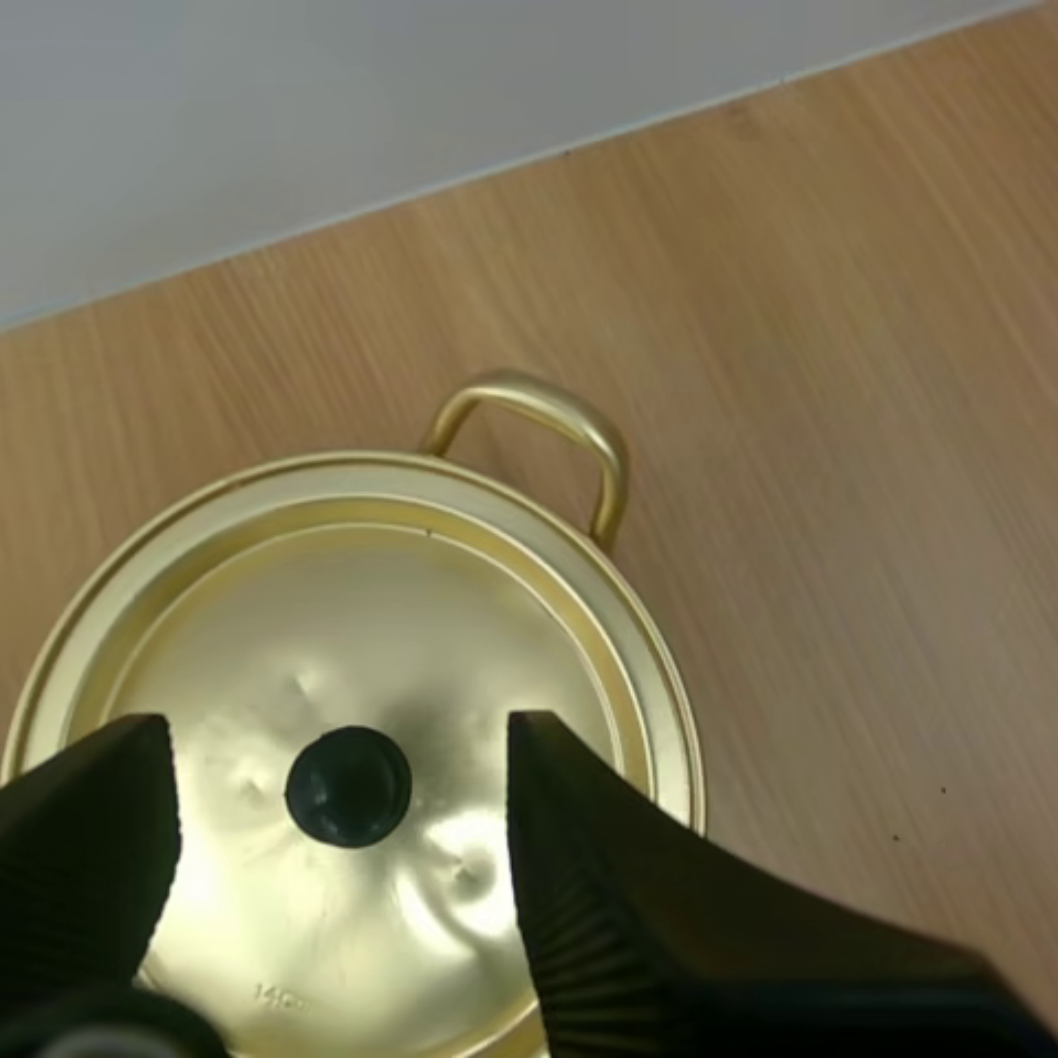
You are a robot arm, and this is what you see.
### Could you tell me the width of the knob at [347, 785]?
The knob at [347, 785]: about 2.7 centimeters.

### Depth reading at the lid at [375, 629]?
21.3 centimeters from the camera.

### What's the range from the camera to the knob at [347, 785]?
The knob at [347, 785] sits about 18.4 centimeters away.

